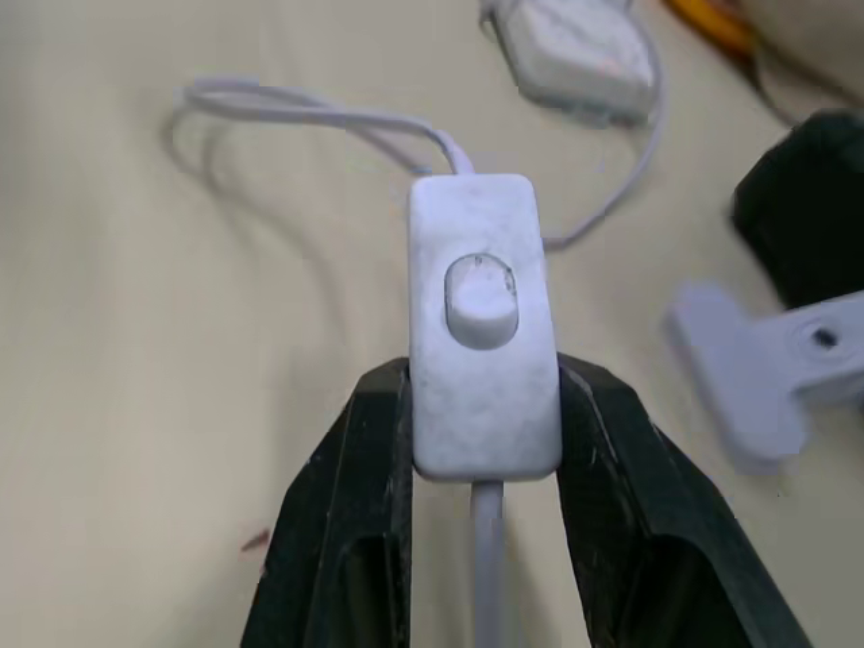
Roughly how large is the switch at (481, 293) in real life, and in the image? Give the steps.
True size ≈ 1.6 cm
Edges: (481, 254), (481, 348)
Size in pixels = 348 - 254 = 94 px
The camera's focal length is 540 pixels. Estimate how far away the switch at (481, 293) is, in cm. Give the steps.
Distance from the camera = focal length * true size / size in pixels = 540 * 1.6 / 94 = 9.2 cm
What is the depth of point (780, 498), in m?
0.177
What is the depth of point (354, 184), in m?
0.197
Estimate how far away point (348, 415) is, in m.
0.073
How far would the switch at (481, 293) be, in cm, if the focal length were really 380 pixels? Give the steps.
Distance from the camera = focal length * true size / size in pixels = 380 * 1.6 / 94 = 6.5 cm
